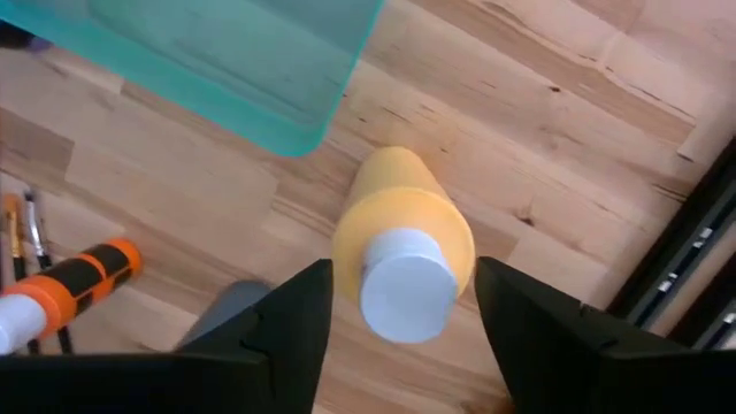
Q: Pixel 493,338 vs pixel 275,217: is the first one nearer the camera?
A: Yes
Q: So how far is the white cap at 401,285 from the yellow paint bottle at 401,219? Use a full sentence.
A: Between the white cap at 401,285 and the yellow paint bottle at 401,219, the distance is 2.4 cm.
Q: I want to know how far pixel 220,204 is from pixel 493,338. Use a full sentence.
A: A straight line from pixel 220,204 to pixel 493,338 would be 22.0 cm long.
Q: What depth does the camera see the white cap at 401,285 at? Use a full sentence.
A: In this image, the depth of the white cap at 401,285 is roughly 9.5 cm.
